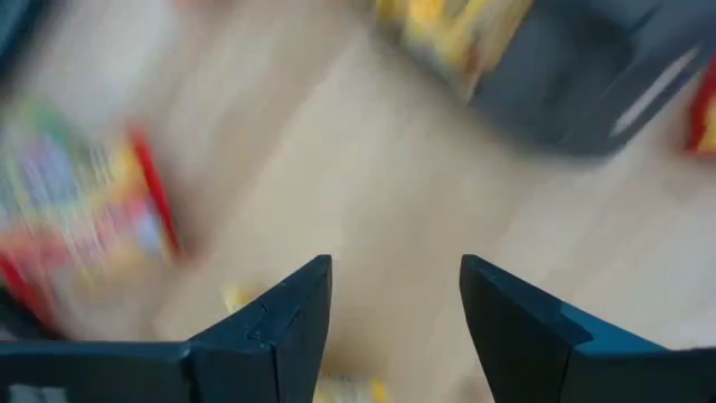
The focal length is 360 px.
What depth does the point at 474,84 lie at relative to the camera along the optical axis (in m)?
0.269

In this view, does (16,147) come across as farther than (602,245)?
Yes

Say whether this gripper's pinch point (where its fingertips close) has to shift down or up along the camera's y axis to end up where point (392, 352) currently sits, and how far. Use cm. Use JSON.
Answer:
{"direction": "down", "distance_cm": 10.0}

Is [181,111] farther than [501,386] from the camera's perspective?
Yes

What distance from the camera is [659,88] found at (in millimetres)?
259

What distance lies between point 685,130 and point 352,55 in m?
0.250

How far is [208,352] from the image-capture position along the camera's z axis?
1.53 inches

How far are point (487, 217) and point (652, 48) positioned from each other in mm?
168

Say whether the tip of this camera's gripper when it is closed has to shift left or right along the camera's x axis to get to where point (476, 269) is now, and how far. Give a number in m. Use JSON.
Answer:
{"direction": "right", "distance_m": 0.020}

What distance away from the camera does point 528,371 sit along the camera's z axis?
70mm

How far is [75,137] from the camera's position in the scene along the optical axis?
31.4cm

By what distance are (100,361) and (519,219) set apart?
0.924ft

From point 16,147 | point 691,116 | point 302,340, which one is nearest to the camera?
point 302,340

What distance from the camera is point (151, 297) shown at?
1.037ft

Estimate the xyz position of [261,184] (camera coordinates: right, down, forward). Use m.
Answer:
(-0.083, -0.017, 0.300)

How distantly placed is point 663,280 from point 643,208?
5.5cm

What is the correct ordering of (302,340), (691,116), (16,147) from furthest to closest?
(16,147) > (691,116) > (302,340)

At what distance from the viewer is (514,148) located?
0.900ft

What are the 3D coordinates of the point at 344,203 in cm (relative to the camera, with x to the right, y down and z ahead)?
(-1.4, -0.2, 29.3)

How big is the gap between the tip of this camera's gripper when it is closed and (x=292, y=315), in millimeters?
47

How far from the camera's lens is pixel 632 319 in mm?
268

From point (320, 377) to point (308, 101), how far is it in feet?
0.748

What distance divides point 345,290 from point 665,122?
26.9cm

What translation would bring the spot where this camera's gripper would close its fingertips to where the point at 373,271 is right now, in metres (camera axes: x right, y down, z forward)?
(0.000, 0.034, 0.182)

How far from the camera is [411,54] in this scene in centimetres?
28.2

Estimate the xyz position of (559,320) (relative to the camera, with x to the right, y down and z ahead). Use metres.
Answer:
(0.037, 0.021, 0.066)
